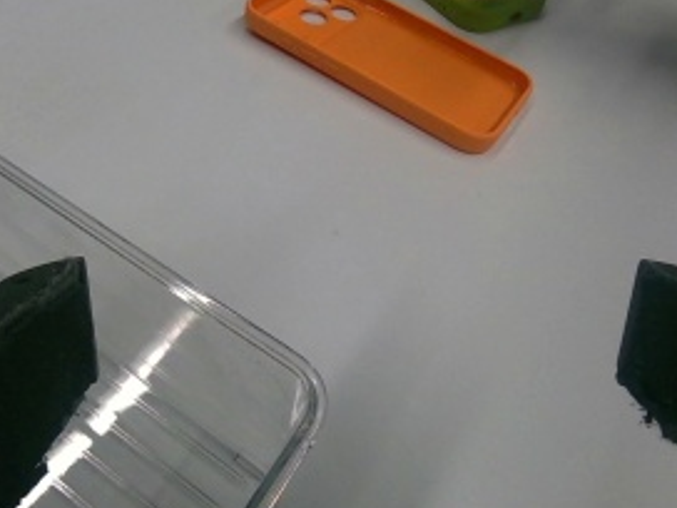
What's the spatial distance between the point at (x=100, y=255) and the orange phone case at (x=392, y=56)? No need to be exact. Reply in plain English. 20 centimetres
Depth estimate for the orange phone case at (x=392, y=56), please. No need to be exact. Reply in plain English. The orange phone case at (x=392, y=56) sits about 31 centimetres away.
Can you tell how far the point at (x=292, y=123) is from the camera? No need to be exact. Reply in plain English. About 26 centimetres from the camera.
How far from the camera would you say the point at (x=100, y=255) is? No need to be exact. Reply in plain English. Depth: 20 centimetres.
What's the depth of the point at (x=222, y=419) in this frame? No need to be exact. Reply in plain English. 17 centimetres or so.
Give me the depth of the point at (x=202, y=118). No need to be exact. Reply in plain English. About 25 centimetres from the camera.
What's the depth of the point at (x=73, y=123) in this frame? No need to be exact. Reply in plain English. That's 23 centimetres.
